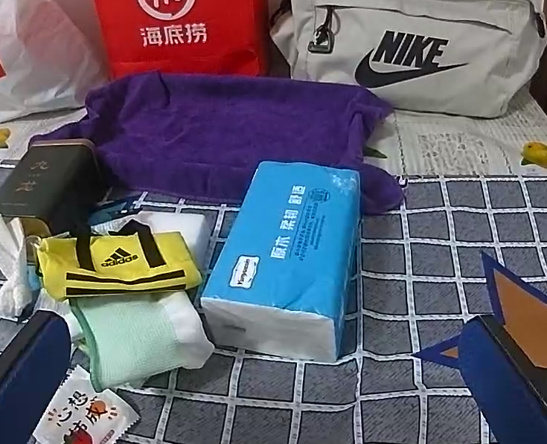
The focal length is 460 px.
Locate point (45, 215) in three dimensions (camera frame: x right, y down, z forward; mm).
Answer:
(-193, -3, 356)

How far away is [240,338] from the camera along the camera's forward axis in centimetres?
31.2

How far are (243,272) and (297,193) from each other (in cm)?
8.6

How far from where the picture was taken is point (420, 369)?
0.292 m

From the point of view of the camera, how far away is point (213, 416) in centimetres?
28.1

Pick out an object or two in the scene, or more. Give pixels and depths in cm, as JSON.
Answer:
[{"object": "purple towel", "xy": [234, 128], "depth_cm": 54.1}, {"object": "blue tissue pack", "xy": [294, 253], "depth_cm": 30.9}, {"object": "dark tin box", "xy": [46, 181], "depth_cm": 38.3}, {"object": "small strawberry sachet", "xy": [83, 421], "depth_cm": 27.1}, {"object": "mint green cloth", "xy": [136, 335], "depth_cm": 26.9}]

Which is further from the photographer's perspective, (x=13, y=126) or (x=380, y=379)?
(x=13, y=126)

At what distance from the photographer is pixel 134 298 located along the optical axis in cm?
28.6

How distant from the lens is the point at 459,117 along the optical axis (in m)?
0.553

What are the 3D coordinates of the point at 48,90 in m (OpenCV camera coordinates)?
(-0.322, -0.183, 0.577)

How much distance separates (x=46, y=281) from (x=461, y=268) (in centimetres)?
31.5

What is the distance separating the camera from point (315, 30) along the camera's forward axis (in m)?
0.550

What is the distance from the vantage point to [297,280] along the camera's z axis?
0.292 meters

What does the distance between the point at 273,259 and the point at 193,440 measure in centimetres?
13.3

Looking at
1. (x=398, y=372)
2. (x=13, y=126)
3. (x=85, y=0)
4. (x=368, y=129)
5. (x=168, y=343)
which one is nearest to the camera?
(x=168, y=343)

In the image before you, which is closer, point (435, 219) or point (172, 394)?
point (172, 394)

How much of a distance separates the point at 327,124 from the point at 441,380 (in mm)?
339

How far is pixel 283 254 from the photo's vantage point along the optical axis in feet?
1.011
